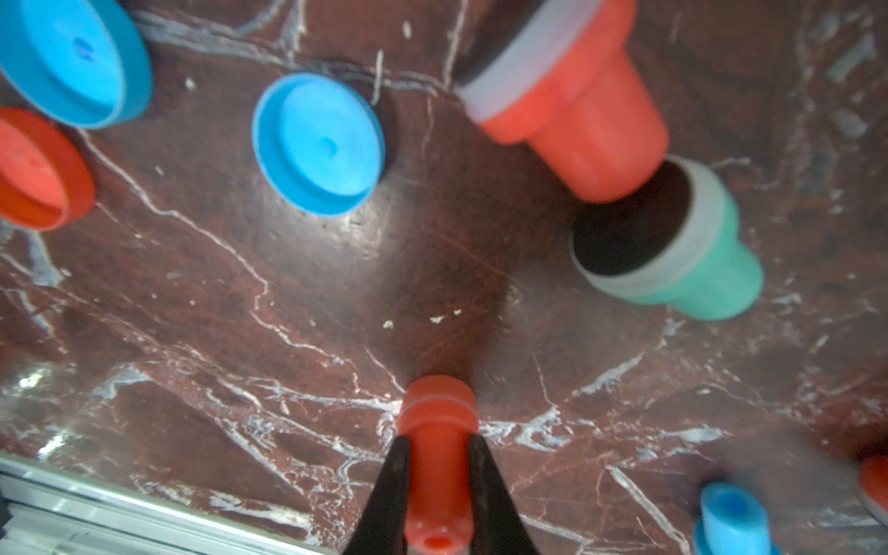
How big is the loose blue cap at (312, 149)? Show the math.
Physical span ~ 2.7 cm
Opposite edges: (278, 193), (357, 93)
Span in the image = sqrt((357 - 278)**2 + (193 - 93)**2) = 127 px
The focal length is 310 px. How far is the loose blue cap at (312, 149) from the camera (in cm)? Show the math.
Distance from the camera = focal length * physical span / span in the image = 310 * 2.7 / 127 = 6.6 cm
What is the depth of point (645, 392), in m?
0.10
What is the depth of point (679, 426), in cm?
10.9
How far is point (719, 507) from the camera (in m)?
0.11
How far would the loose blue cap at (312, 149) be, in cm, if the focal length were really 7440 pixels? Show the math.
Distance from the camera = focal length * physical span / span in the image = 7440 * 2.7 / 127 = 158.2 cm
